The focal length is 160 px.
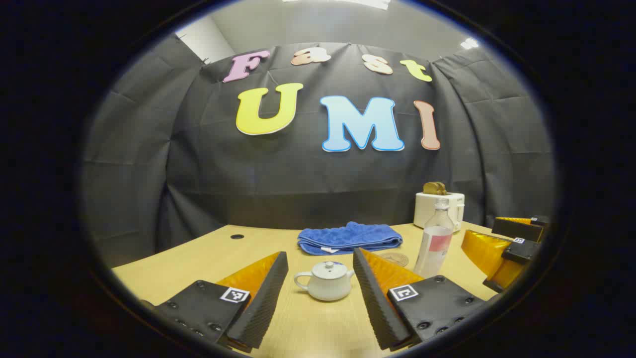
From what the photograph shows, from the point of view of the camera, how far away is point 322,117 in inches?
26.09

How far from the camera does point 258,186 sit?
64.3 cm

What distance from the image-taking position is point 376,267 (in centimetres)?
9.7

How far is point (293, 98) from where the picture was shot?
663mm

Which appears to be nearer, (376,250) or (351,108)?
(376,250)

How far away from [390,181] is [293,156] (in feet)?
1.405

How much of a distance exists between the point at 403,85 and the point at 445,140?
0.416m

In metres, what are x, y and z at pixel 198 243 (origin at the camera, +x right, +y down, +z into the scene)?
(-0.405, 0.242, 0.392)

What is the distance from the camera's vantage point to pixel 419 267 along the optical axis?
0.220m

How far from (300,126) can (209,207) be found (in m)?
0.616

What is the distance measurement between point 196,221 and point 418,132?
3.997 ft

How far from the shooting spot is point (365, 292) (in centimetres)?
8.1

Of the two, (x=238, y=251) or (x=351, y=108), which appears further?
(x=351, y=108)

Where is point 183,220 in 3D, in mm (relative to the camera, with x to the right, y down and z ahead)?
(-677, 221, 569)

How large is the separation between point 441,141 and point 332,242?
0.779 metres

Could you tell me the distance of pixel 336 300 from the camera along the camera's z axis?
21.3cm

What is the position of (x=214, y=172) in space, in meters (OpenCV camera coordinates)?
(-0.482, -0.049, 0.636)

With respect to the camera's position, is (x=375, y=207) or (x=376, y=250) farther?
(x=375, y=207)

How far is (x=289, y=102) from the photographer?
0.659m

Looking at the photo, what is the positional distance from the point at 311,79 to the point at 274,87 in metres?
0.201

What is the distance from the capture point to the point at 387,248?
0.417 meters
